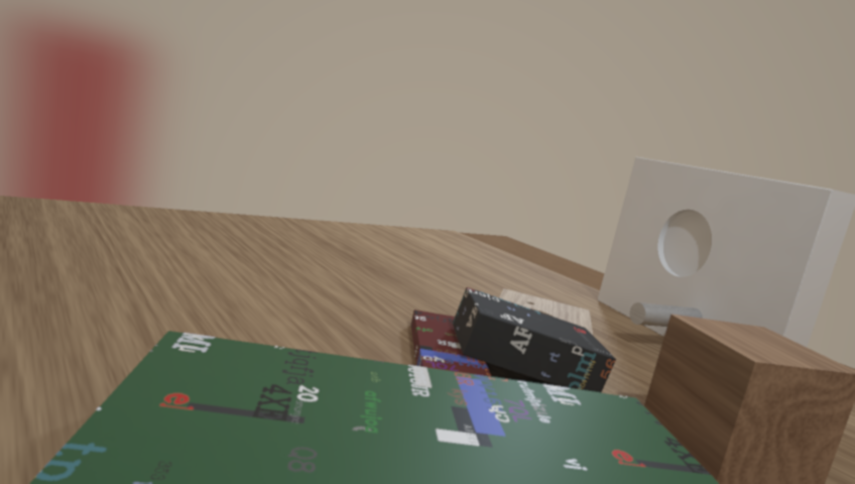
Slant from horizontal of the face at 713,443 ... 90 degrees
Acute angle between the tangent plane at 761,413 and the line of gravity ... 0 degrees
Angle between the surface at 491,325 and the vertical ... 0 degrees
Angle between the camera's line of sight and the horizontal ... 11 degrees
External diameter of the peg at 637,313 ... 15 mm
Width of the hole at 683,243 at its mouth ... 50 mm
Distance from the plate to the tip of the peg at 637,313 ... 51 mm
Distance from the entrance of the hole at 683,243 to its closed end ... 5 mm
